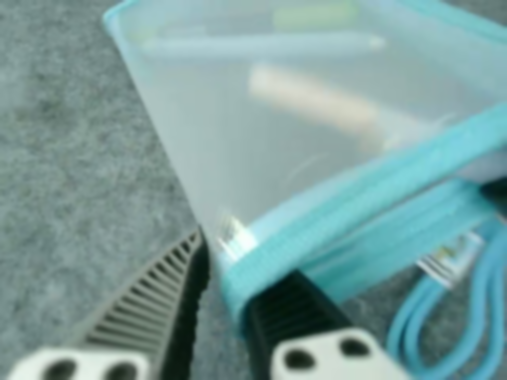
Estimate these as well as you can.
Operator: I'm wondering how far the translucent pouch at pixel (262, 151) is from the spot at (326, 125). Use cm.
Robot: 3.5 centimeters
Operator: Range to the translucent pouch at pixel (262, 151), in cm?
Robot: 16.3 centimeters
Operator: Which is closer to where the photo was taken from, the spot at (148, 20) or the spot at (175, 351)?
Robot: The spot at (175, 351)
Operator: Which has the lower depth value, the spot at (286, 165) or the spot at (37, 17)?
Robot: The spot at (286, 165)
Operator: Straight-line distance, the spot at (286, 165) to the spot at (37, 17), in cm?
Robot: 18.9 centimeters
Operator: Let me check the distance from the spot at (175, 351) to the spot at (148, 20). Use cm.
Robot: 19.9 centimeters
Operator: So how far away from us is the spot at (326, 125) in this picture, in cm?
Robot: 17.1 centimeters
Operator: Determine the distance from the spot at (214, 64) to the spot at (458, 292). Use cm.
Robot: 16.8 centimeters
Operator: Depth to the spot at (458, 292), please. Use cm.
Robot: 17.4 centimeters
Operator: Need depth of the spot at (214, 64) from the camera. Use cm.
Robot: 19.1 centimeters
